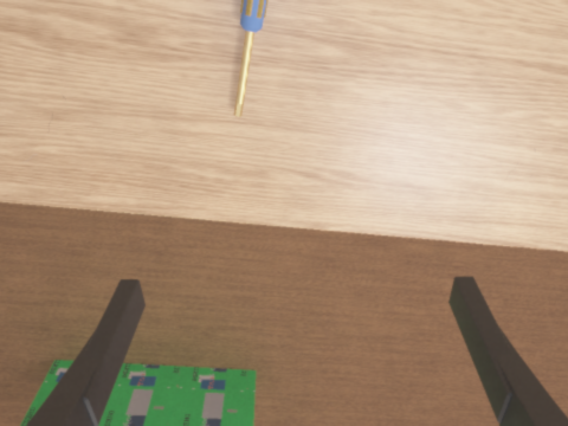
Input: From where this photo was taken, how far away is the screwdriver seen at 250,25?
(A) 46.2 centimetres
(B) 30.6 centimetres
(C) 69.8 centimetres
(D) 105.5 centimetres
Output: (B)
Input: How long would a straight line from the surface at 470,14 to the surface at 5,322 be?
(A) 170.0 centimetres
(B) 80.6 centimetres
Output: (A)
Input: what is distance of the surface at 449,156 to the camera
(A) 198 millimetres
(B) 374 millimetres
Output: (B)
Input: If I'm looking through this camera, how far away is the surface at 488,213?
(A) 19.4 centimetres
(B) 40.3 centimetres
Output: (B)
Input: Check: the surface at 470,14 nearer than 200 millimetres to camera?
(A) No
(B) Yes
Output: (A)
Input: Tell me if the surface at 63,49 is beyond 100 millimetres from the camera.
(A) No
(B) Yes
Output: (B)
